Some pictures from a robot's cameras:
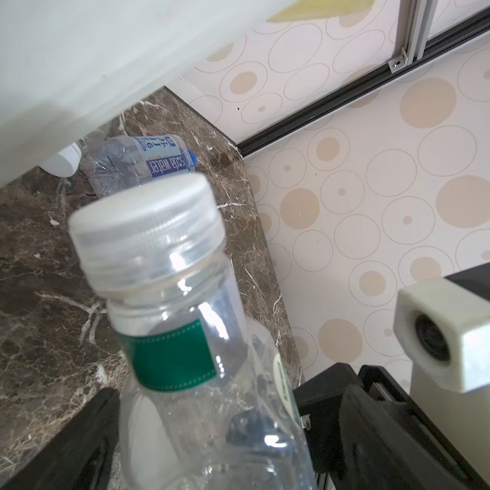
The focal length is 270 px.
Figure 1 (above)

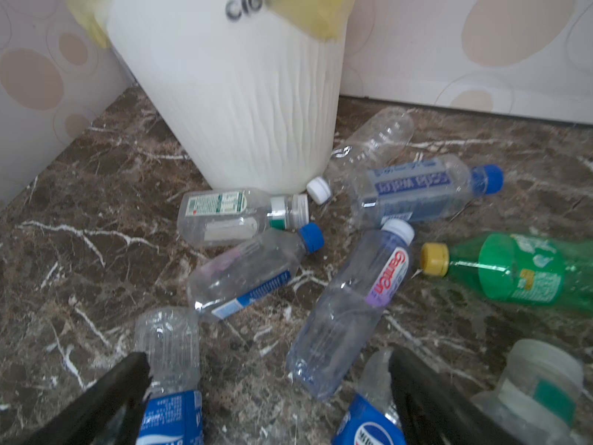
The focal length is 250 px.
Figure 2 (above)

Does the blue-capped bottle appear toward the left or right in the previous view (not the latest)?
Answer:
Left
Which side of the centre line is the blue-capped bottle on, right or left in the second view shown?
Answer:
Right
